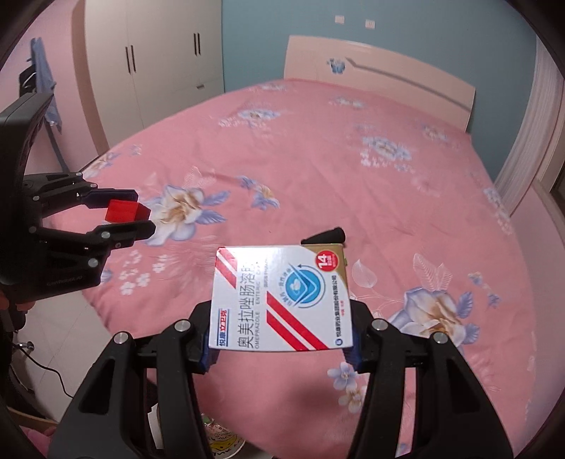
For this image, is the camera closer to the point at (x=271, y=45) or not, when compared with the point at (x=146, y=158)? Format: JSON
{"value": false}
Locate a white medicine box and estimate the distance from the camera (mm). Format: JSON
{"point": [281, 300], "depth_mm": 79}
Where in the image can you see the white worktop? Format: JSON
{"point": null}
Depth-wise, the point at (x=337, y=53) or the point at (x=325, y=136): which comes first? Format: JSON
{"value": "point at (x=325, y=136)"}
